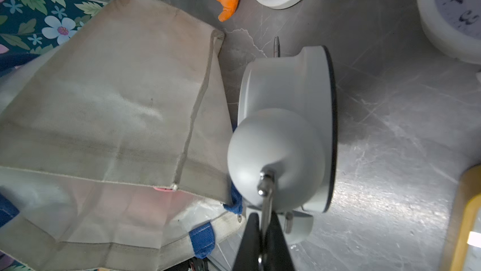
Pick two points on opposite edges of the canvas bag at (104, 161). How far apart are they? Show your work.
Physical span ≈ 30.1 cm
Edge pixels: (89, 21), (116, 270)
Apparent span = √((116 − 89)² + (270 − 21)²) = 250 px
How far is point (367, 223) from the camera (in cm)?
19.1
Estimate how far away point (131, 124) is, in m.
0.188
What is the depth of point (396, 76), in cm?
16.2
